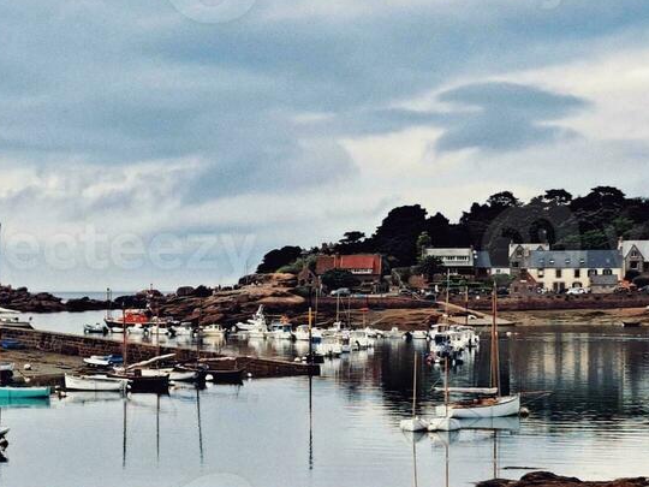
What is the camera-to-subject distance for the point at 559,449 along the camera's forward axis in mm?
65913

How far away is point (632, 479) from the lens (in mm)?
49493

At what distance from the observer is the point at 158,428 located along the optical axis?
254 feet

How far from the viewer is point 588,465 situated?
59.2 meters
